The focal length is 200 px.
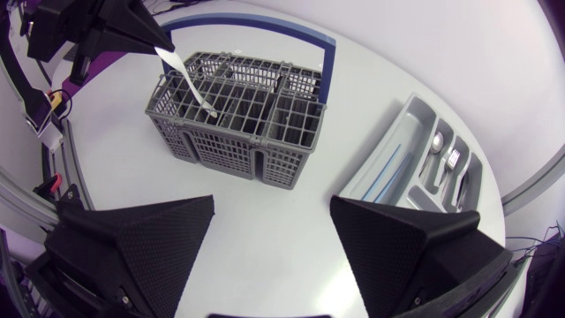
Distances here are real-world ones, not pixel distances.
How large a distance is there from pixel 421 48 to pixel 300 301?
752 millimetres

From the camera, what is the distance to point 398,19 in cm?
46.3

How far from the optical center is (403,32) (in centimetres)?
48.0

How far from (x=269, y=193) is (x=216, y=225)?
0.309 feet

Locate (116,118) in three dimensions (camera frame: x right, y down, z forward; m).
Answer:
(-0.370, -0.070, 0.359)

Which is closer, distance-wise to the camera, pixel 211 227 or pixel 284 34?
pixel 284 34

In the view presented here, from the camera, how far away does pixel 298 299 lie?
0.217m

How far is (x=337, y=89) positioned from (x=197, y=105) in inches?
13.27

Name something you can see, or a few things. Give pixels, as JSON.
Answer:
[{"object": "thin silver utensil", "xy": [185, 75]}]

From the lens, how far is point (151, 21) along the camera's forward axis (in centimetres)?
12.3

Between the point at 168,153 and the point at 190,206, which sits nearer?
the point at 190,206

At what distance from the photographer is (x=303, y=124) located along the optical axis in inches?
8.28

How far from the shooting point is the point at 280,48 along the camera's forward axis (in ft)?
1.752

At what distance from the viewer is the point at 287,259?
249 millimetres

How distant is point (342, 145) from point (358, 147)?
0.036 meters

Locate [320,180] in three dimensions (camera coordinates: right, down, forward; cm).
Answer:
(7.5, 5.2, 31.8)

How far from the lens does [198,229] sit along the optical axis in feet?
0.271

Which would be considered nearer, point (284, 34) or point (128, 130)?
point (284, 34)
